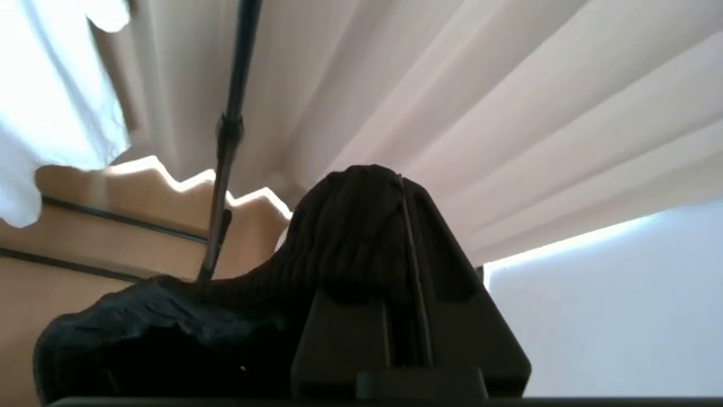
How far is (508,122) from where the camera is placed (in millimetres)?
760

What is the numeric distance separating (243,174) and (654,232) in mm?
1137

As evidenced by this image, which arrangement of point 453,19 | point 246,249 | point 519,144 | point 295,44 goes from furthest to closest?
point 246,249, point 519,144, point 295,44, point 453,19

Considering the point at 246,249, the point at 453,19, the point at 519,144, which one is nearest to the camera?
the point at 453,19

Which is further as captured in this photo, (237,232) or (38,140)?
(237,232)

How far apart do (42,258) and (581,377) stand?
1511 millimetres

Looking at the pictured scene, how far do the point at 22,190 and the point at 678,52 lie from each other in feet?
3.792

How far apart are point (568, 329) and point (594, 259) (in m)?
0.220

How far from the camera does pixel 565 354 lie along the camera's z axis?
1.071 m

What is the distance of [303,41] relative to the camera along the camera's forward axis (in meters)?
0.677

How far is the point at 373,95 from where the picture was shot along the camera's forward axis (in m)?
0.745

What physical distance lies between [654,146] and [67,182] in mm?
1524

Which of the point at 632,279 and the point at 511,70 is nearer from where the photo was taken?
the point at 511,70

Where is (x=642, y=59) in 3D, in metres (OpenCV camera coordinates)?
(0.447, -0.235, 0.583)

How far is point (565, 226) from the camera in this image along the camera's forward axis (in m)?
1.132

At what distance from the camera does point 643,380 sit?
87.1cm

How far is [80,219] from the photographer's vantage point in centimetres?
108.4

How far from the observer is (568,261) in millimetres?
1166

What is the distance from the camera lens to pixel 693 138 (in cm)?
71.4

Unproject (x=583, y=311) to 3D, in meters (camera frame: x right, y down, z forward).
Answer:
(0.643, 0.300, 1.065)

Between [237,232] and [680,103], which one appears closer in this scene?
[680,103]

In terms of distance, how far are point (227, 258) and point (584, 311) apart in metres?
1.099

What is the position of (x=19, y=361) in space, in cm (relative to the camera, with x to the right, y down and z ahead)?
(-84.7, 38.2, 92.0)
